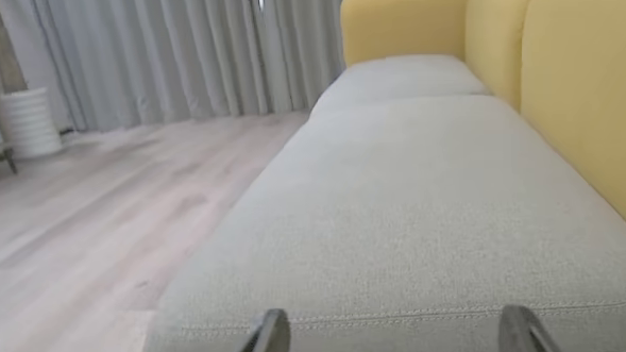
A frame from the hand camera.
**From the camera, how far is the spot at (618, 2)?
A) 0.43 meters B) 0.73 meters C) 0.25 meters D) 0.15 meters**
B) 0.73 meters

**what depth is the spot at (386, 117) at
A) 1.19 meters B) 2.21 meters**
A) 1.19 meters

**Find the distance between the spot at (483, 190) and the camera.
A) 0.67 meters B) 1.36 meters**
A) 0.67 meters

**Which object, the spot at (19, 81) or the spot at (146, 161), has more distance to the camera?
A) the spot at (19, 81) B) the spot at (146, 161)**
A) the spot at (19, 81)

